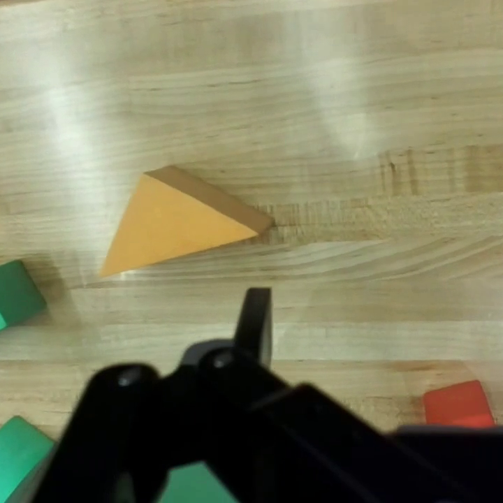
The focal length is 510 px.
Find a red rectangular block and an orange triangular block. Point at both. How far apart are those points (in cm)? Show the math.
Red rectangular block: pixel (457, 404), depth ≈ 30.8 cm
Orange triangular block: pixel (179, 224), depth ≈ 28.4 cm
Offset across the image ≈ 19.3 cm
Depth offset = 30.8 − 28.4 = 2.4 cm
Total distance = √(offset across the image² + depth offset²) = √(19.3² + 2.4²) = 19.4 cm
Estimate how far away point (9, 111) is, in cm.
32.3
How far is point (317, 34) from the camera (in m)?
0.285
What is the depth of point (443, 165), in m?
0.293
